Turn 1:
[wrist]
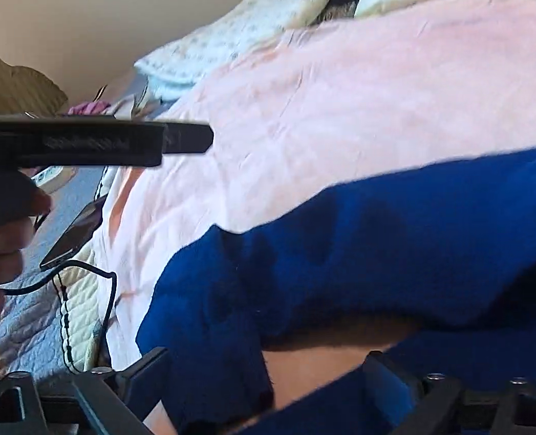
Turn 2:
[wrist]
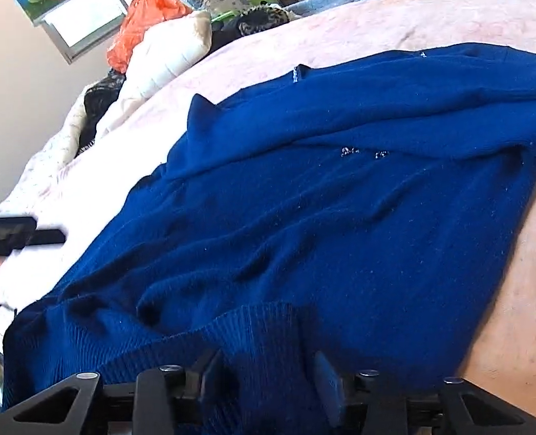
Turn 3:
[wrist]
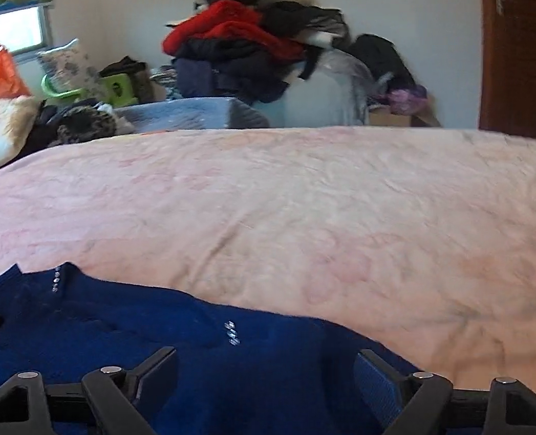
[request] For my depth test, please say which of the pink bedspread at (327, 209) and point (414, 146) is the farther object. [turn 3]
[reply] Point (414, 146)
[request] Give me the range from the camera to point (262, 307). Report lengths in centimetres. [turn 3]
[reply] Roughly 25.9 cm
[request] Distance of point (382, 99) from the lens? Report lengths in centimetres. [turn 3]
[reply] Roughly 185.2 cm
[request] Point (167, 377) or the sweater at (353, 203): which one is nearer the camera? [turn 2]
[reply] Point (167, 377)
